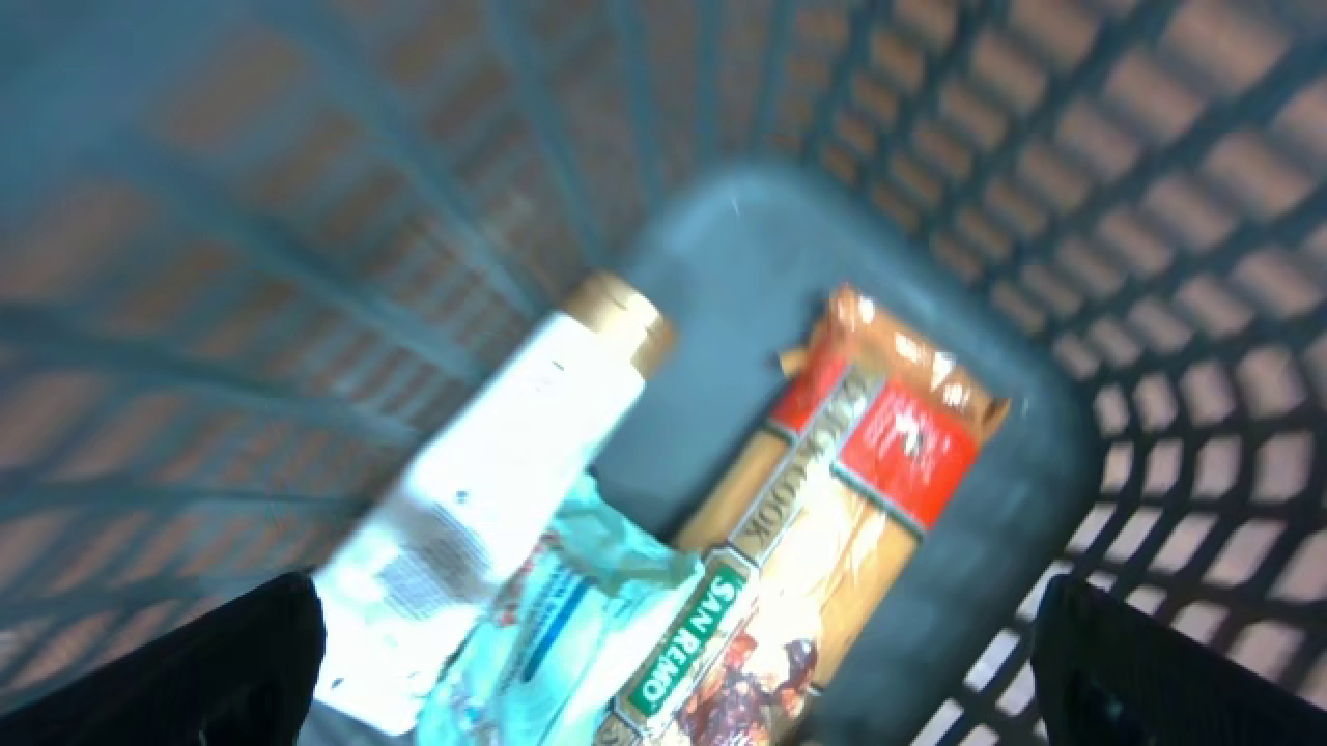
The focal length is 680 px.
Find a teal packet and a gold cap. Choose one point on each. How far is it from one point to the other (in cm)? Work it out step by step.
Teal packet: pixel (573, 624), depth ~ 26.4 cm
Gold cap: pixel (606, 303), depth ~ 29.9 cm
Difference across the image ~ 13.0 cm
Depth difference = 29.9 - 26.4 = 3.5 cm
Straight-line distance = sqrt(difference across the image**2 + depth difference**2) = sqrt(13.0**2 + 3.5**2) = 13.5 cm
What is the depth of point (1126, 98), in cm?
19.2
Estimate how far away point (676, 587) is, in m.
0.261
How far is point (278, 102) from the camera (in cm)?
12.8
